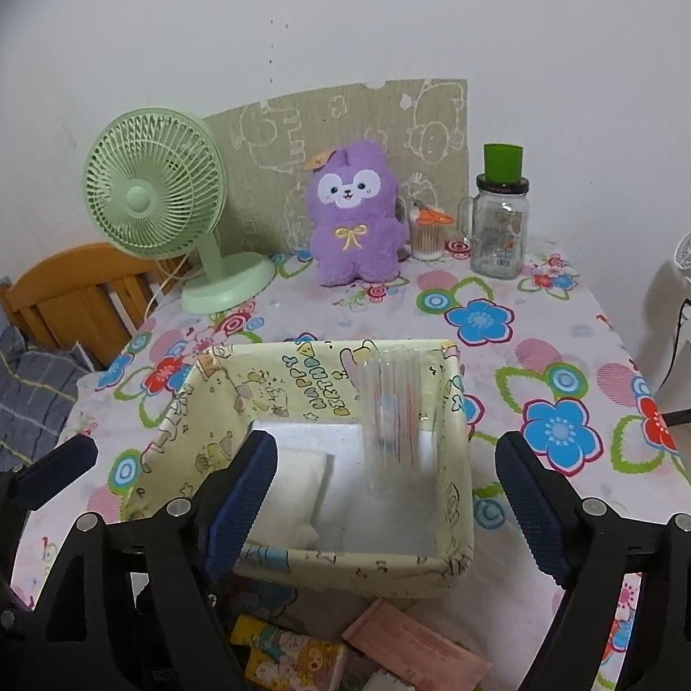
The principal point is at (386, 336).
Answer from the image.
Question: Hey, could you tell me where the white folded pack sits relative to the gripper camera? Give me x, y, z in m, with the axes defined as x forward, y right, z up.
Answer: (0.225, -0.066, -0.106)

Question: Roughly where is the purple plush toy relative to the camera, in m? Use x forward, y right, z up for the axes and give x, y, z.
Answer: (0.452, -0.042, 0.165)

